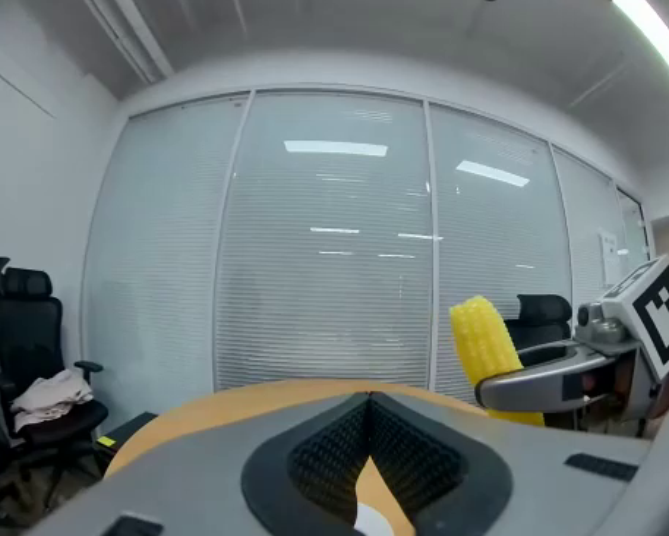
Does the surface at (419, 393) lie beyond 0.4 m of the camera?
yes
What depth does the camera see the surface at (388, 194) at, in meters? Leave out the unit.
1.095
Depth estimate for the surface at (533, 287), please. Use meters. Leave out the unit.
0.996
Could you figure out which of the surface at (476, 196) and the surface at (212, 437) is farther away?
surface at (476, 196)
